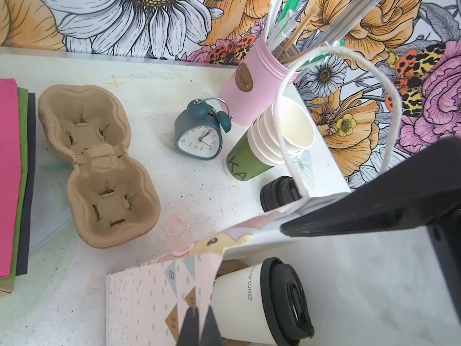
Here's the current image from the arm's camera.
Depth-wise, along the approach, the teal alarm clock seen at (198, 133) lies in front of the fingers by 321 mm.
